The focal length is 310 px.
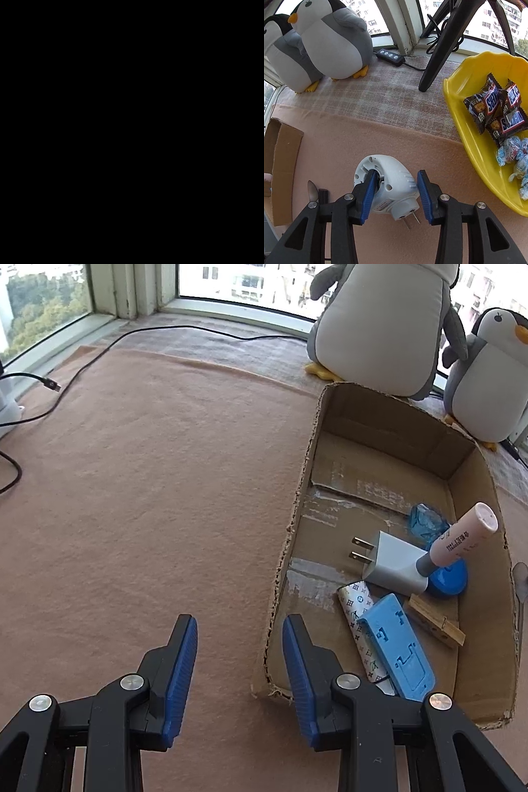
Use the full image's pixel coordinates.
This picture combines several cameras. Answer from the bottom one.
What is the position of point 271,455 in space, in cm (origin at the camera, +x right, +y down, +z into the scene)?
(0.7, -6.6, 27.9)

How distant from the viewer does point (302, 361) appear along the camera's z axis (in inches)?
15.77

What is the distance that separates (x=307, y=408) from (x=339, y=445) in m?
0.069

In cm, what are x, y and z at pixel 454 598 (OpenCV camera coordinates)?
(16.3, 5.7, 22.4)

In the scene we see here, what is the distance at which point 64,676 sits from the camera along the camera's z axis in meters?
0.154

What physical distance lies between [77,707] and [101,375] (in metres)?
0.392

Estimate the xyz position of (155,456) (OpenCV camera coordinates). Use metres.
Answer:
(-0.096, -0.064, 0.260)

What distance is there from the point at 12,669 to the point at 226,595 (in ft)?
0.546

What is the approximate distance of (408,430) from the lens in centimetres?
27.6

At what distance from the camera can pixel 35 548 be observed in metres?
0.196

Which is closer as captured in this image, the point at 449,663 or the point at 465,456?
the point at 449,663

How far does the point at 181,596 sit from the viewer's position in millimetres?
198

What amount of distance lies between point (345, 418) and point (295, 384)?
107 millimetres

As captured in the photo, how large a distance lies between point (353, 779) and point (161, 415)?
0.321 m

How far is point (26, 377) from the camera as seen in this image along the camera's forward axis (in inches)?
11.96

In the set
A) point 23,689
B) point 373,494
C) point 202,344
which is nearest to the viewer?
point 23,689

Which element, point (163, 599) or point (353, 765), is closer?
point (353, 765)

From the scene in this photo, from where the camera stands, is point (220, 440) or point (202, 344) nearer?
point (220, 440)

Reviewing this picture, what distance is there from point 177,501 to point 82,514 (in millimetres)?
80

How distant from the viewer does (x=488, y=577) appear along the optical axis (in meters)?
0.197

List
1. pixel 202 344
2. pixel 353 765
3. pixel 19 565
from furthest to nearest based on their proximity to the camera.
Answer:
pixel 202 344 > pixel 19 565 > pixel 353 765

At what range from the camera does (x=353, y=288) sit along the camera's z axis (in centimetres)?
28.3

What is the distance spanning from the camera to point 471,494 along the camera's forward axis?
9.96 inches
